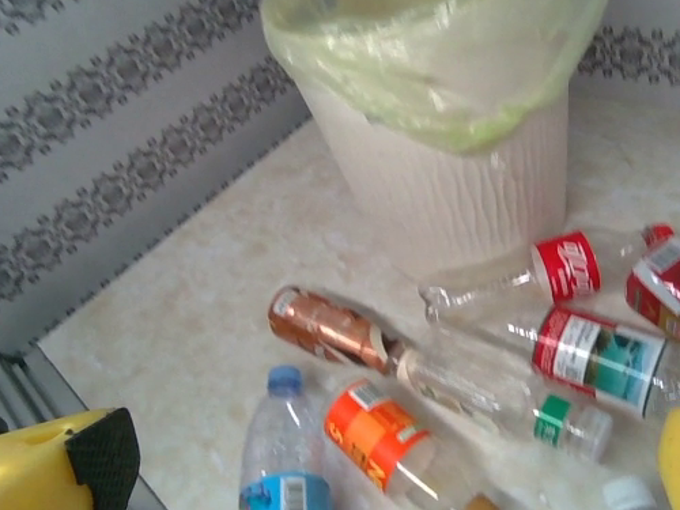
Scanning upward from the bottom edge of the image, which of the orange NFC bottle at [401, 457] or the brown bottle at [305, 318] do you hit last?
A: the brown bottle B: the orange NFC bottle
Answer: A
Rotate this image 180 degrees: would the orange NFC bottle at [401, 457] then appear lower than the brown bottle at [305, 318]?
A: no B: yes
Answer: A
